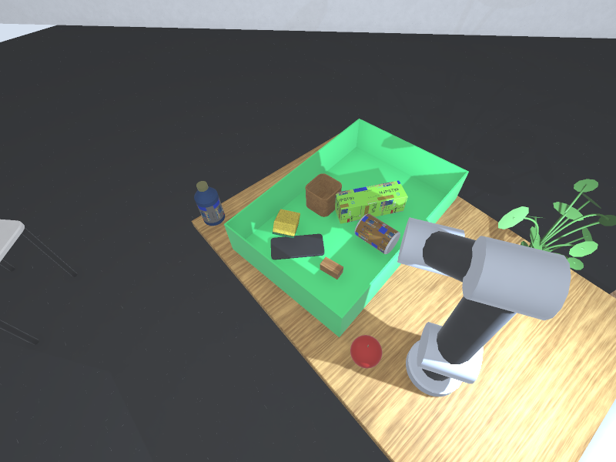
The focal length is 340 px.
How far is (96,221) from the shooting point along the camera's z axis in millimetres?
2157

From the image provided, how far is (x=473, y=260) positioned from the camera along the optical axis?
50.3 cm

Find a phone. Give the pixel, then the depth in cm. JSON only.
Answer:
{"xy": [297, 246], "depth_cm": 99.7}

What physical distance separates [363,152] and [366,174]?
11.5 centimetres

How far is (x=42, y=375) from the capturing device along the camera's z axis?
1.610m

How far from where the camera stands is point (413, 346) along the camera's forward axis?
79.7 cm

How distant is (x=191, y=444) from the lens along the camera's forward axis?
1.430m

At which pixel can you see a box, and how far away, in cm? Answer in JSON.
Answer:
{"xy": [370, 201], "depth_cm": 101.0}

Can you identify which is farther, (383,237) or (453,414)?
(383,237)

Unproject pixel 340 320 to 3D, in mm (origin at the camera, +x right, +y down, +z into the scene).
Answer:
(73, 200, 766)

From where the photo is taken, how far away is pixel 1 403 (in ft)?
5.056

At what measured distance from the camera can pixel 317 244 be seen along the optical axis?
1.000m

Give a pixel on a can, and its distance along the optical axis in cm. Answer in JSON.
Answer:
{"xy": [376, 233], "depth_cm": 94.5}

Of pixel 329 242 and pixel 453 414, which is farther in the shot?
pixel 329 242

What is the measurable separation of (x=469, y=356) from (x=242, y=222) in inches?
25.25

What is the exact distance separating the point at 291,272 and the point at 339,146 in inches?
18.80

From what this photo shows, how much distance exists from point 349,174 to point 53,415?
1.645 metres

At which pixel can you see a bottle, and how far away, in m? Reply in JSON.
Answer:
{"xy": [209, 204], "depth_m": 0.987}

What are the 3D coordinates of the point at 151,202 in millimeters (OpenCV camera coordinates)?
(-1023, -188, 2242)

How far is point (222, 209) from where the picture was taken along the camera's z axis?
3.449 feet

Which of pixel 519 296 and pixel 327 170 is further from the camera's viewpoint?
pixel 327 170
